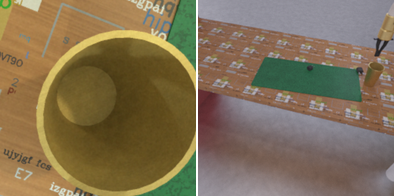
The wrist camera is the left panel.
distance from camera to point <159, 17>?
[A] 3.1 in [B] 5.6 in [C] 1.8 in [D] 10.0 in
D
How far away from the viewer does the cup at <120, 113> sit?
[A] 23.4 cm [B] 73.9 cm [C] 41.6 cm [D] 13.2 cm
A
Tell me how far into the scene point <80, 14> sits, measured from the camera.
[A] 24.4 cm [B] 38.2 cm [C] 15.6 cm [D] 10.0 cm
A
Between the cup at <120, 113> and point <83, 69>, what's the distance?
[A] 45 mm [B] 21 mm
A
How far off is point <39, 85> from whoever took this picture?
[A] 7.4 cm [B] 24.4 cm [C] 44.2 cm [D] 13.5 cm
B
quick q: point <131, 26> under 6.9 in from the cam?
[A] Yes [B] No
B
